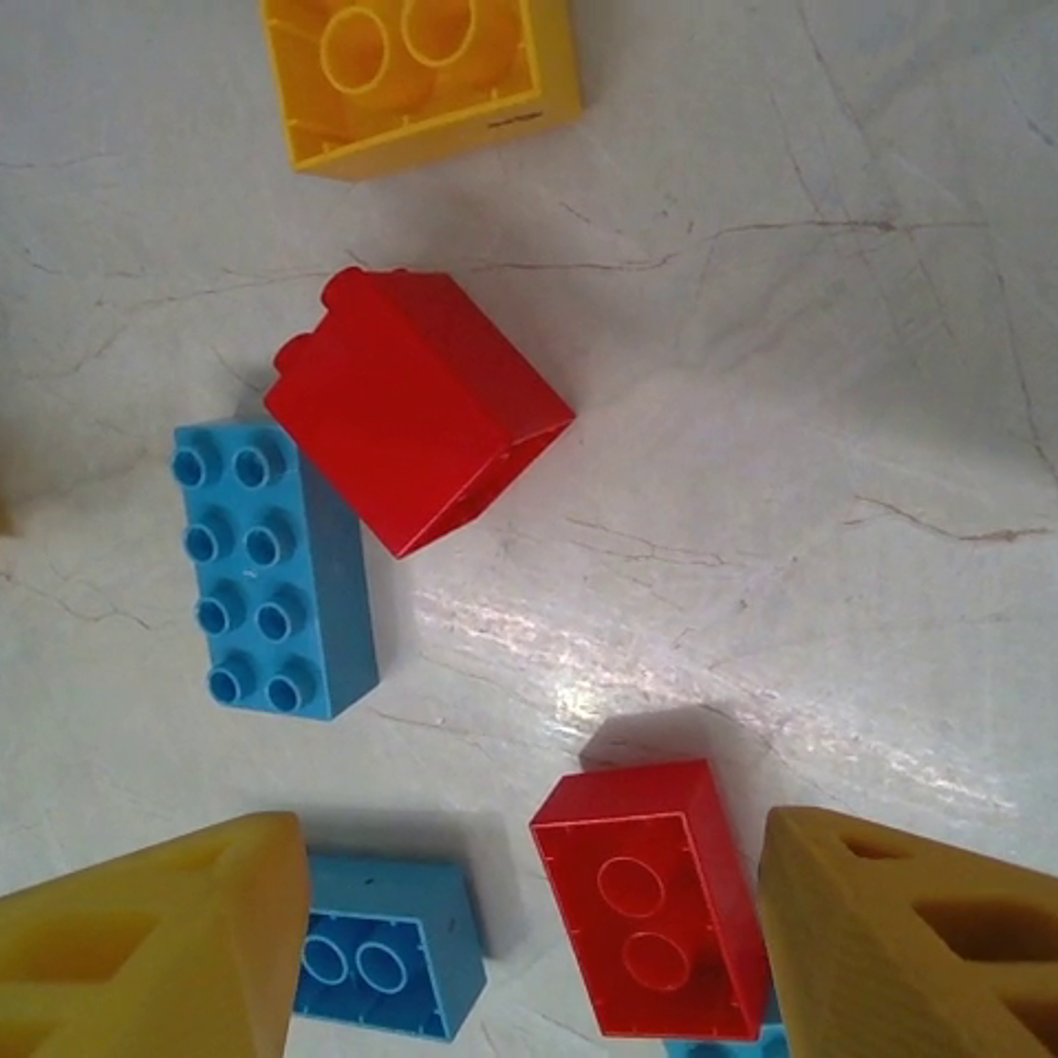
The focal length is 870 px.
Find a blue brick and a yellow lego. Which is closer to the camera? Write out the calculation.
Blue brick: pixel (270, 538), depth ≈ 17.9 cm
Yellow lego: pixel (391, 87), depth ≈ 14.3 cm
Compare the depths: 14.3 < 17.9
Closer: yellow lego
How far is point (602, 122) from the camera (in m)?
0.15
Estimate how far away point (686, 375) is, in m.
0.15
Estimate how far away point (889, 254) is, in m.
0.14
